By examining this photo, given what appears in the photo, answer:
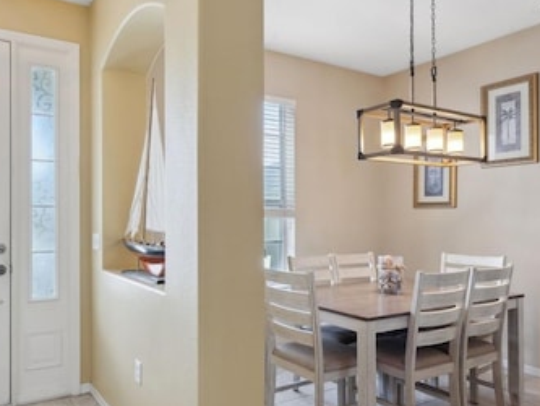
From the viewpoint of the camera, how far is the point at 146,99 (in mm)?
3035

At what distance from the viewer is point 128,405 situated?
7.74ft

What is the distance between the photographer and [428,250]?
4783 millimetres

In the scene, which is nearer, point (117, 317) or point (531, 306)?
point (117, 317)

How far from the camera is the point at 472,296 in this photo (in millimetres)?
2799

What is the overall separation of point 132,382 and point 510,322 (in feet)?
8.29

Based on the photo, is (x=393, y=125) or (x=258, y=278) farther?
(x=393, y=125)

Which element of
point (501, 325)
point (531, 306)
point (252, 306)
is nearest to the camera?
point (252, 306)

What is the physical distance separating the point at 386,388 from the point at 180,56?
2.56 metres

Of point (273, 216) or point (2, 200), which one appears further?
point (273, 216)

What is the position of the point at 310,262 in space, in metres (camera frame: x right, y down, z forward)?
(0.28, 0.46, 3.49)

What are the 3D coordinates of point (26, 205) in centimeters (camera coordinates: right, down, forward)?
(-164, 2, 273)

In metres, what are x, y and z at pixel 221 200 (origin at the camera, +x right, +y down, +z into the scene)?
(-0.21, -0.01, 1.79)

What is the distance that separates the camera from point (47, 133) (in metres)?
2.85

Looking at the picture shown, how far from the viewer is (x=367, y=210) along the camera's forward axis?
16.6 feet

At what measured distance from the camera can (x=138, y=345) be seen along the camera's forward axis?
7.40ft

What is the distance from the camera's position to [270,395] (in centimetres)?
275

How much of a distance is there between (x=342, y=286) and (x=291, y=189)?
130cm

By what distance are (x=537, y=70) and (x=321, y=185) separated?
6.32 ft

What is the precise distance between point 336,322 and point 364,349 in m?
0.21

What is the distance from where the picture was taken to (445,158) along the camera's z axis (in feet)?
10.4

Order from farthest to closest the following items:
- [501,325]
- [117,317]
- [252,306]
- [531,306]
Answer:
[531,306] → [501,325] → [117,317] → [252,306]

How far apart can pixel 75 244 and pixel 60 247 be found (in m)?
0.10
